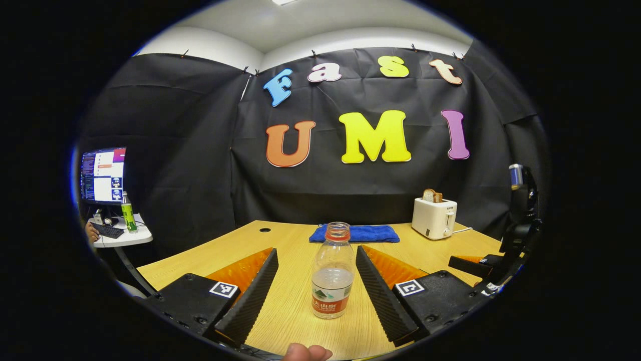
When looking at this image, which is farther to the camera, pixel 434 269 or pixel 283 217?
pixel 283 217

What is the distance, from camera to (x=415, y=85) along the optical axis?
62.6cm

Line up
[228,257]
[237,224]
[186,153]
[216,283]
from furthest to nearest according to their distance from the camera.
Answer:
[237,224] → [186,153] → [228,257] → [216,283]

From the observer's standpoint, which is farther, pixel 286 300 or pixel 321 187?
pixel 321 187

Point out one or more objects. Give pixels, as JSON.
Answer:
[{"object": "clear plastic water bottle", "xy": [331, 273]}]

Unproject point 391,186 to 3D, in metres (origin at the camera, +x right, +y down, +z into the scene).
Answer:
(0.322, 0.010, 0.663)

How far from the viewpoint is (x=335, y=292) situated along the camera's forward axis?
0.16 m

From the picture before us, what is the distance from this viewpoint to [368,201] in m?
0.69

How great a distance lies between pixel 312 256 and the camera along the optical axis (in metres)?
0.43

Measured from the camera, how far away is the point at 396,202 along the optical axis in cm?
66.4

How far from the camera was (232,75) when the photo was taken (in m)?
0.81

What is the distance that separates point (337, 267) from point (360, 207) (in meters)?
0.56

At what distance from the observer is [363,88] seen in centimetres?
72.4

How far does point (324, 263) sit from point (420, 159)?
696mm

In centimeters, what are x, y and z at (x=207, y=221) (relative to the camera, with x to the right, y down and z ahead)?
(-61.4, 22.6, 69.8)

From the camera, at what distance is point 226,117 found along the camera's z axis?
2.686 feet

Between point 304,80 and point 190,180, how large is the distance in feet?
3.17

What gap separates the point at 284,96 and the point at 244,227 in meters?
0.92
